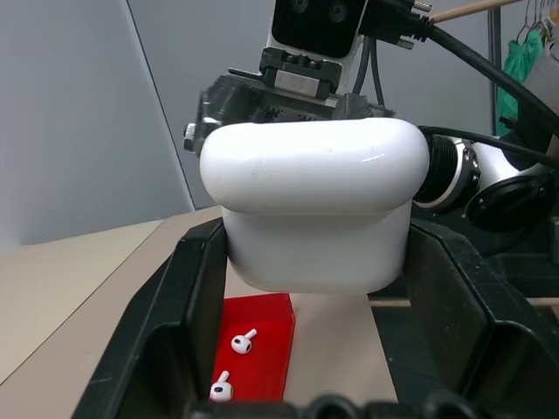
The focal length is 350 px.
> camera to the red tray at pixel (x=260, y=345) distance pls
approx. 12.2 inches
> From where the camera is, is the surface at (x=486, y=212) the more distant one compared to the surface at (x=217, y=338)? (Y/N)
Y
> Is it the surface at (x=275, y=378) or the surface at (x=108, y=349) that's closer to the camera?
the surface at (x=108, y=349)
